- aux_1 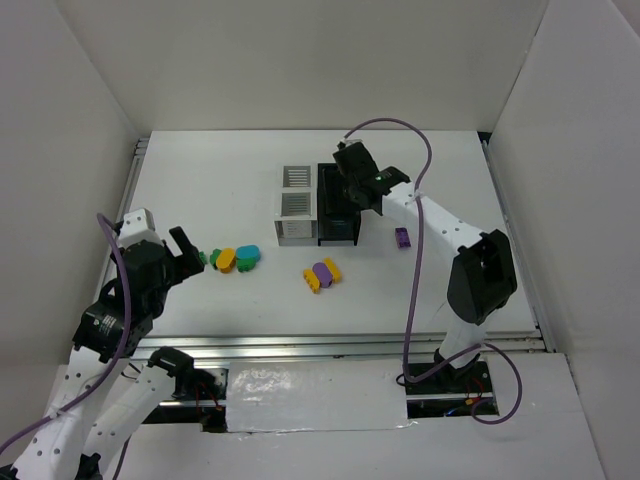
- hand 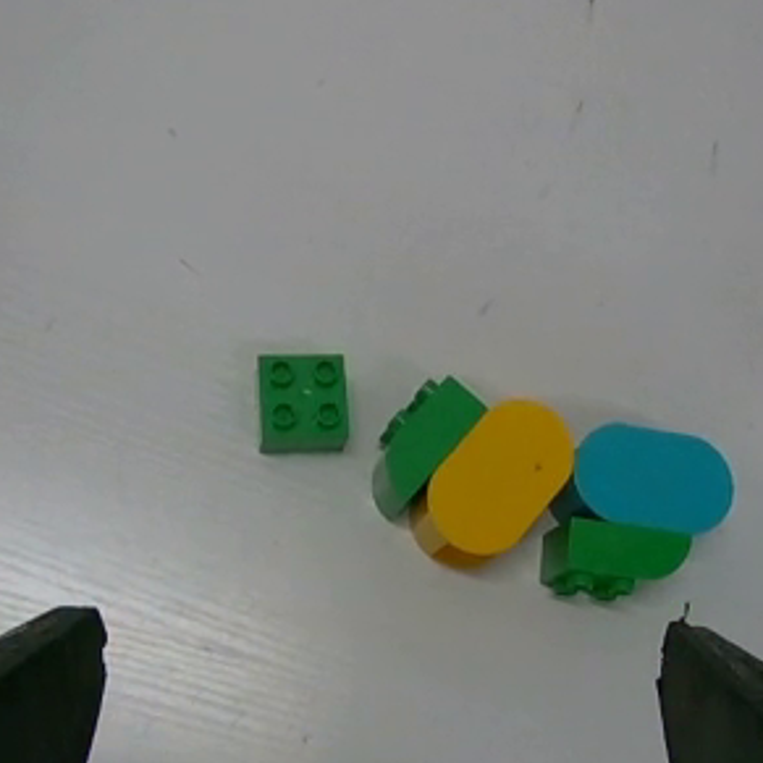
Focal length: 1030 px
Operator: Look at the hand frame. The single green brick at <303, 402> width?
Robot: 3.2 centimetres.
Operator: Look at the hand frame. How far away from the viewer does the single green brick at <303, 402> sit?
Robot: 37.0 centimetres.
